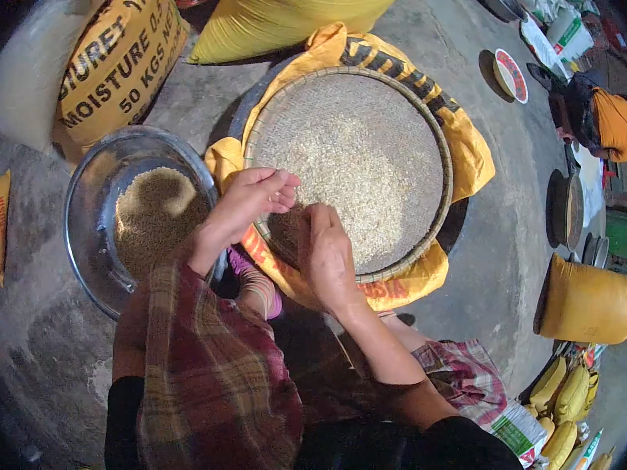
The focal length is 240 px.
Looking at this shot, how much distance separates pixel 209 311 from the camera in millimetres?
225

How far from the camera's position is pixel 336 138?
1.313 ft

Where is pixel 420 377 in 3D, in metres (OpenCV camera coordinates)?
(0.161, 0.216, 0.290)

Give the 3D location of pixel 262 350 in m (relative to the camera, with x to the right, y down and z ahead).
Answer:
(-0.043, 0.096, 0.182)

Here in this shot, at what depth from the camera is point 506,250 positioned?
690 millimetres

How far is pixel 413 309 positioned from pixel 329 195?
1.503 ft

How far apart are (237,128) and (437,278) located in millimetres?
433

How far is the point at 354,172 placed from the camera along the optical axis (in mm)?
398

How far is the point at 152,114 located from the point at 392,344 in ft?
2.255

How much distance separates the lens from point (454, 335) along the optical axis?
26.93 inches

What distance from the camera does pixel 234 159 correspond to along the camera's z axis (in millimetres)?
322

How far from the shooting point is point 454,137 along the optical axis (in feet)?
1.330

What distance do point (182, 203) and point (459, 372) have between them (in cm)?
62.7

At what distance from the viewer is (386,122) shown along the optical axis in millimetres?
413

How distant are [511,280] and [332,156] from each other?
2.962 feet

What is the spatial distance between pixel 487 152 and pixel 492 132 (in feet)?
1.203

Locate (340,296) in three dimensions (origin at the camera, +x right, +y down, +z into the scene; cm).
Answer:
(3.1, 7.1, 27.2)

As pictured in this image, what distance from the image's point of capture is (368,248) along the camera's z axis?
1.416 ft
